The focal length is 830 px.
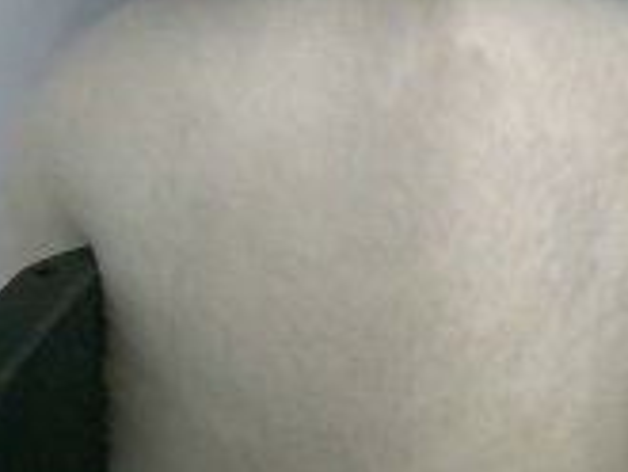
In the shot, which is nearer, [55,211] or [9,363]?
[9,363]

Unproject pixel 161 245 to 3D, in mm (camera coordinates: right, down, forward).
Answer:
(-15, 1, 85)

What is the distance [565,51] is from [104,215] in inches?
2.00

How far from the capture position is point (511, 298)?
0.08m

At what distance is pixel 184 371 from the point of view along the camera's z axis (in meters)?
0.09

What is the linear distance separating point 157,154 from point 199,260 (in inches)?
0.46

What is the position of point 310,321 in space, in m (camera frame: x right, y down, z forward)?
(0.000, 0.008, 0.081)

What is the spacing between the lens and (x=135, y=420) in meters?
0.09

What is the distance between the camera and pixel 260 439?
0.281 ft

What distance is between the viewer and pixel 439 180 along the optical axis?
3.15 inches

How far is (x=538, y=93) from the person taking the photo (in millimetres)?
83

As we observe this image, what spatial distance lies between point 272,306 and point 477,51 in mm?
33

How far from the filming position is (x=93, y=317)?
0.286 ft

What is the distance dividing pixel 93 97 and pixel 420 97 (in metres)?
0.04

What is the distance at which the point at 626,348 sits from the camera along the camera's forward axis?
8.2cm

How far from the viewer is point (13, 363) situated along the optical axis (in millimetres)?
71

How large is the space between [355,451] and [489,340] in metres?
0.02

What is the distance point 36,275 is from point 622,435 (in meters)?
0.06

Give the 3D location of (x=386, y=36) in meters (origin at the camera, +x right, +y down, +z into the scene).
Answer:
(0.007, -0.020, 0.084)
